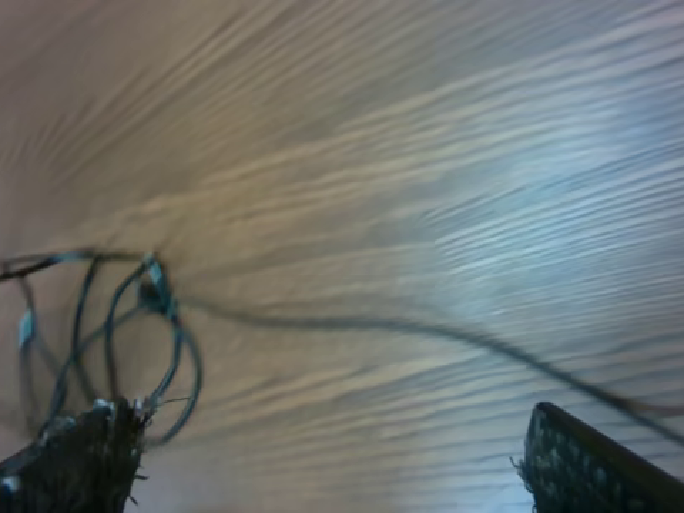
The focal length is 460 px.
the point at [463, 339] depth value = 27.9 cm.
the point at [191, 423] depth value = 38.1 cm.
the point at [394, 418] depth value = 30.0 cm.
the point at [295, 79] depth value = 33.6 cm.
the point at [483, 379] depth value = 27.4 cm.
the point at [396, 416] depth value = 29.9 cm.
